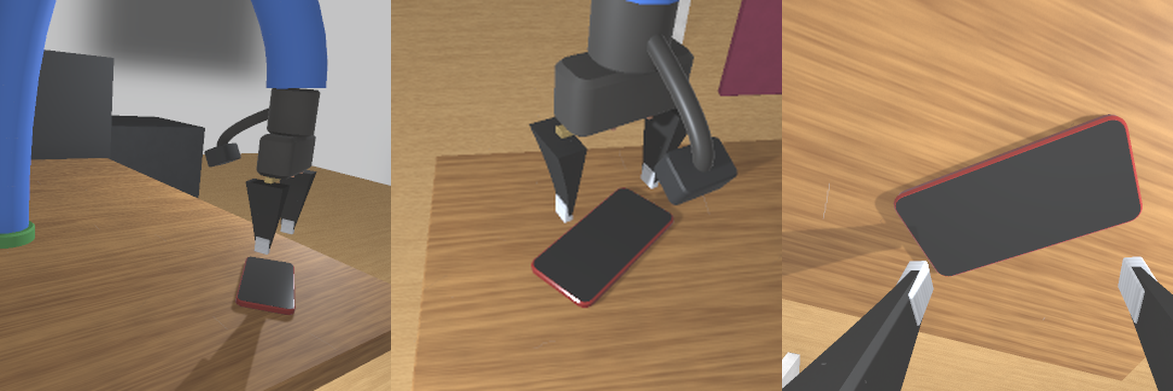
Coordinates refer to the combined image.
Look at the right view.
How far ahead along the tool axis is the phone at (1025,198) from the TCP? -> about 55 mm
